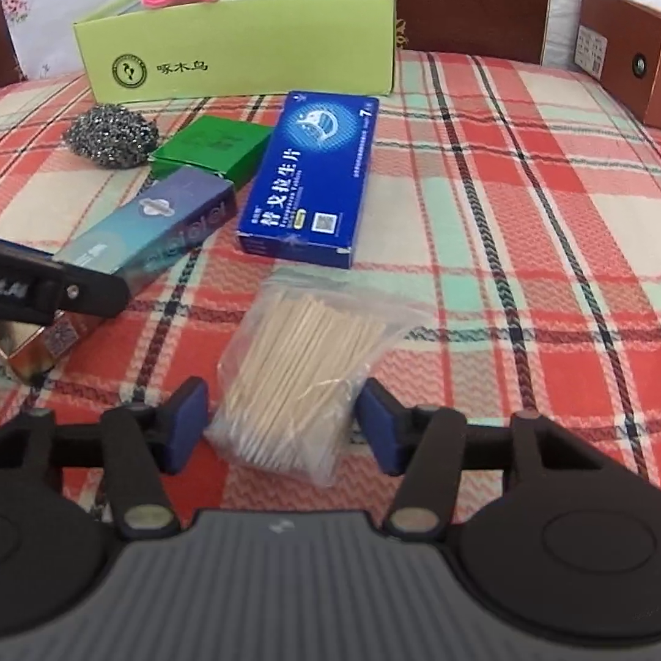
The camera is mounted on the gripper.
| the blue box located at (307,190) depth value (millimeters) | 226 |
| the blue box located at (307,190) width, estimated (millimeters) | 56 |
